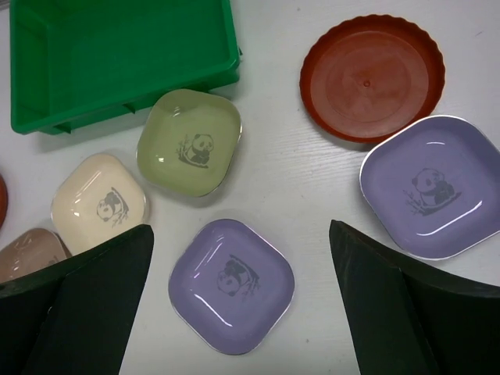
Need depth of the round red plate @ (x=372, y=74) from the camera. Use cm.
40.3 cm
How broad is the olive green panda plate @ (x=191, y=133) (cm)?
13.5 cm
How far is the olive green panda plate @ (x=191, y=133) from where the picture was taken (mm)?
456 mm
